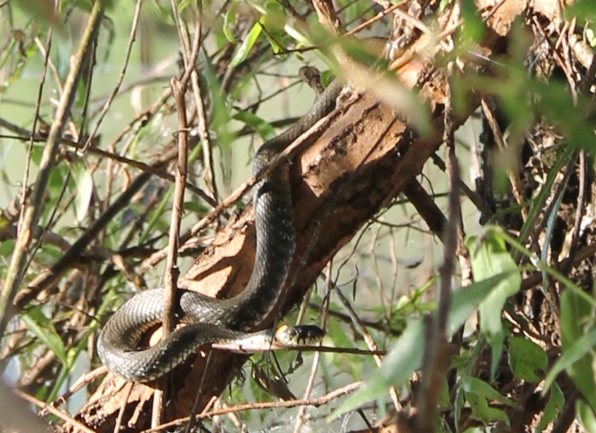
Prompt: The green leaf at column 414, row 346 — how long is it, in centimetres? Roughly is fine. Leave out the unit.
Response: 12

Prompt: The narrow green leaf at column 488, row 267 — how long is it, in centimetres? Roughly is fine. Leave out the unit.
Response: 6

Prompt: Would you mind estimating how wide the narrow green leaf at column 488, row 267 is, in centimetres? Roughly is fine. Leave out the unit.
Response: 3

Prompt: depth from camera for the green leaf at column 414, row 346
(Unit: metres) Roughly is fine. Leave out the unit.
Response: 0.56

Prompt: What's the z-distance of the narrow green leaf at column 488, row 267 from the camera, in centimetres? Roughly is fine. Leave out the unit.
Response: 64

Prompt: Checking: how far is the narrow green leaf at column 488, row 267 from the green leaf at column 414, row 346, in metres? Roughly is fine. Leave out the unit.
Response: 0.10

